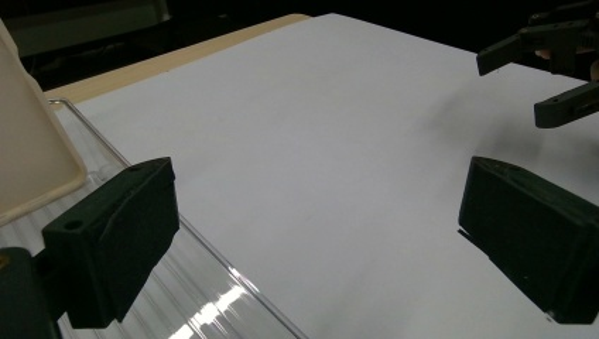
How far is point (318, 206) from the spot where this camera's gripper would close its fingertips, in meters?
0.147

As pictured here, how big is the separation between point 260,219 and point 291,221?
2.5cm

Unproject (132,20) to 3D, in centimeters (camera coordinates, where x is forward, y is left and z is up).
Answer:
(152.3, 83.7, 74.7)

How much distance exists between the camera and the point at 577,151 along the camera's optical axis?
0.330 meters

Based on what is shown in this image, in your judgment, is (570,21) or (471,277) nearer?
(471,277)

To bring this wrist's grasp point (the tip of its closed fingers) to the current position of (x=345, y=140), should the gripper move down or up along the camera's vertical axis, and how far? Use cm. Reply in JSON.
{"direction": "up", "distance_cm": 3.2}

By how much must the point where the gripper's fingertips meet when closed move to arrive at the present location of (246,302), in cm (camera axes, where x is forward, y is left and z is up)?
(8.3, 4.3, -8.3)

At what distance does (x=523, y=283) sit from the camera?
2.88 inches

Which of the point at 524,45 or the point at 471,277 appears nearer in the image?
the point at 471,277

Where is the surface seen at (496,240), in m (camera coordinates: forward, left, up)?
(0.080, -0.052, -0.019)

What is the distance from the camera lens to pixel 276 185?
27.0 cm

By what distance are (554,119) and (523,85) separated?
0.891 feet

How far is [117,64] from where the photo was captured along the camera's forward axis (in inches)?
70.18

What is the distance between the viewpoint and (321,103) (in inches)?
14.77

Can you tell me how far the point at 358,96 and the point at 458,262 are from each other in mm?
235

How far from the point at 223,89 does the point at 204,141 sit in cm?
10.7

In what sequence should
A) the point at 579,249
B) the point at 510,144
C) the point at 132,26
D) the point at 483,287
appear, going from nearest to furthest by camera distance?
the point at 579,249
the point at 483,287
the point at 510,144
the point at 132,26

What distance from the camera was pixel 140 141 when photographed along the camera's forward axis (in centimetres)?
30.5

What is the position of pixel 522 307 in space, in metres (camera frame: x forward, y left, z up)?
(0.201, -0.148, -0.091)

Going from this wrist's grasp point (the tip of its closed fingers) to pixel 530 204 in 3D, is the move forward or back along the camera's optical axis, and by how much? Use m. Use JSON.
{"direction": "back", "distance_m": 0.041}

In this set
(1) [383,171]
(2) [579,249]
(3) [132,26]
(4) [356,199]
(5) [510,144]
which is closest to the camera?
(2) [579,249]

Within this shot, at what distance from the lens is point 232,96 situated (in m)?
0.376

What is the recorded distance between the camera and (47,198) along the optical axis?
0.794 ft

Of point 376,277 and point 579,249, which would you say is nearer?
point 579,249

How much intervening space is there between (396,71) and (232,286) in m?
0.382

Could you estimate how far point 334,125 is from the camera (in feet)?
1.127

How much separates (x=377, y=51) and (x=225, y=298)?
45.0 cm
